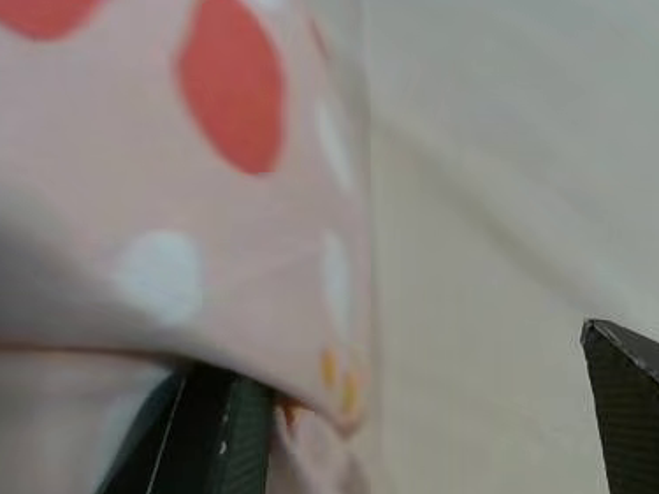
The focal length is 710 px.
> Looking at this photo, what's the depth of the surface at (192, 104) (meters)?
0.095
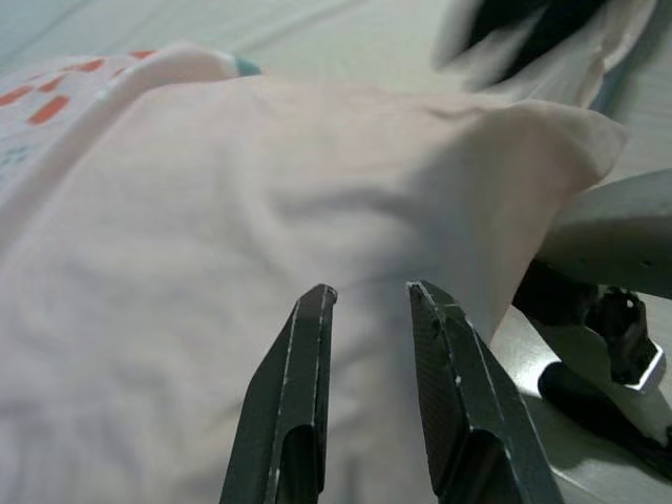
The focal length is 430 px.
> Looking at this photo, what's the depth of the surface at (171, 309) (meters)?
0.166
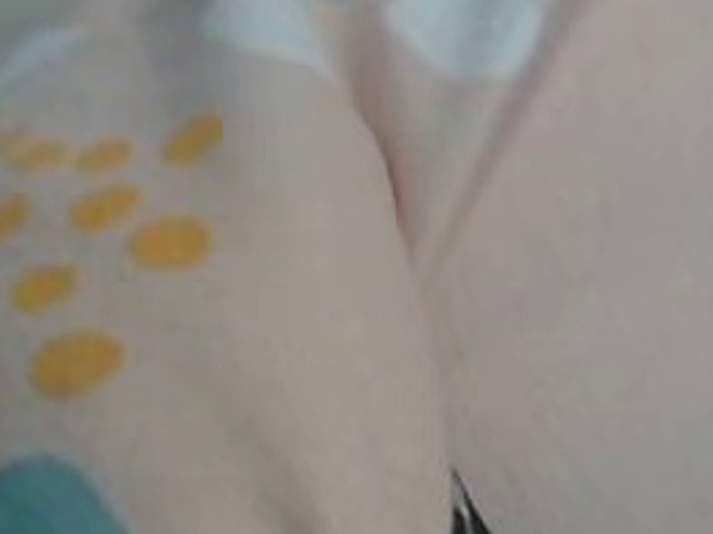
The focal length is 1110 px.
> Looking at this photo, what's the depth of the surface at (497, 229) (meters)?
0.116
